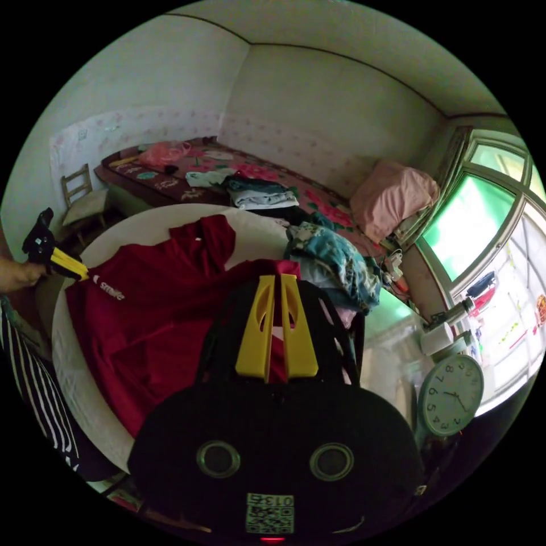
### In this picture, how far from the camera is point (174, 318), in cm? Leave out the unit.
30.5

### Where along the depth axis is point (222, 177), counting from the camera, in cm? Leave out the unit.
91.7

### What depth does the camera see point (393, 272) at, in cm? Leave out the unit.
81.2

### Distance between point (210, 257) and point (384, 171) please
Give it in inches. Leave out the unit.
70.0

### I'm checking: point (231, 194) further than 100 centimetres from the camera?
nope

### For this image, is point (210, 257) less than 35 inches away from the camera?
yep

